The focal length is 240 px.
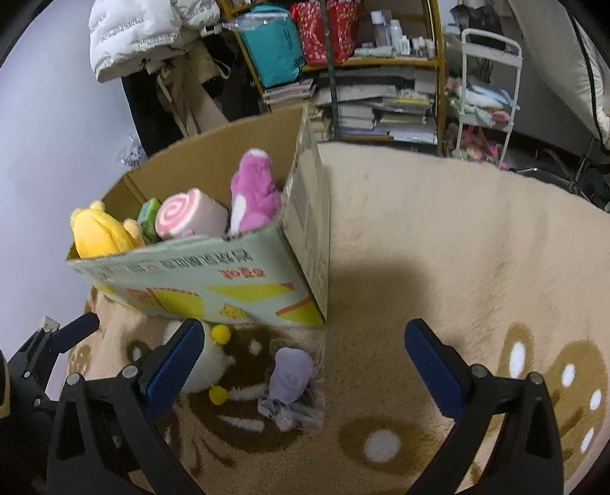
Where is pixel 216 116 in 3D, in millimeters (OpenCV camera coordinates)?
(-355, -529, 815)

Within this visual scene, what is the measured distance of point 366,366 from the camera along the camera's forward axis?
0.153 m

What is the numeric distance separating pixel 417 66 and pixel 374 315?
876mm

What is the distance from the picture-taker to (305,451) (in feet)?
0.410

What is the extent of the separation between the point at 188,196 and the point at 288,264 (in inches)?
6.70

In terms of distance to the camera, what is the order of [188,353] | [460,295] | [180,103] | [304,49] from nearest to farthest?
[188,353], [460,295], [304,49], [180,103]

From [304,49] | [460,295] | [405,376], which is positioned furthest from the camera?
[304,49]

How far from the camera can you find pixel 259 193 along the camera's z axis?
0.558 feet

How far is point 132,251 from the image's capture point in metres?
0.108

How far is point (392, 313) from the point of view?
0.170 metres

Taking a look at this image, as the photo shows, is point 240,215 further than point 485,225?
No

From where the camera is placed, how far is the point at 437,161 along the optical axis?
256 mm

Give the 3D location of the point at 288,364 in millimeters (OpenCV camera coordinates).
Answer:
(-12, 83, 155)

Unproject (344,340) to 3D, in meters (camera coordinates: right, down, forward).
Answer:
(0.030, 0.069, 0.168)

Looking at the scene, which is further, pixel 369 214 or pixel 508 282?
pixel 369 214

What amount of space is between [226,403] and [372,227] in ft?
0.674

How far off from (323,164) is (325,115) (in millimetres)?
685

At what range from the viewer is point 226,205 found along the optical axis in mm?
267

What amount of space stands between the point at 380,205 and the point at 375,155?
0.304 feet

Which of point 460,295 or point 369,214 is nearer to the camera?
point 460,295

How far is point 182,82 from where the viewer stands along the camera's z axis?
66.0cm

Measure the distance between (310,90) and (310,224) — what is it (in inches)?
32.37

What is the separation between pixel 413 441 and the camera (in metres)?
0.112
